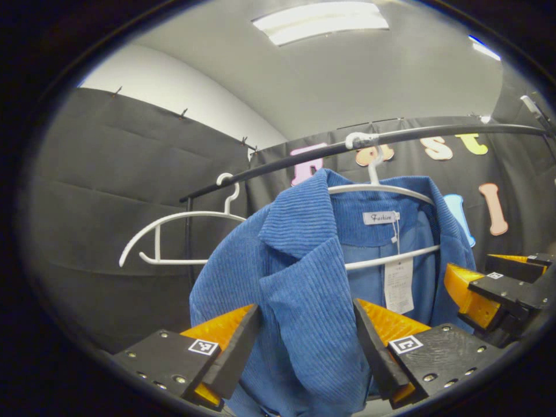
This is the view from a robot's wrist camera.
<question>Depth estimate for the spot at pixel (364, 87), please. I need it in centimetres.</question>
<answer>178.4 cm</answer>
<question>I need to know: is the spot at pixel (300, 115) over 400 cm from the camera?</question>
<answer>no</answer>
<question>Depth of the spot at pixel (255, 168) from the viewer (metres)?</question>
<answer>0.321 m</answer>
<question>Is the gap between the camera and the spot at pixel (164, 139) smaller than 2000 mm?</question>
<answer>yes</answer>
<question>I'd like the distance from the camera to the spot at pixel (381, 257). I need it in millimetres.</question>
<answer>185 mm</answer>
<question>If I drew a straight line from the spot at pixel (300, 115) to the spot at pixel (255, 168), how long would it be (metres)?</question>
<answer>2.741 m</answer>
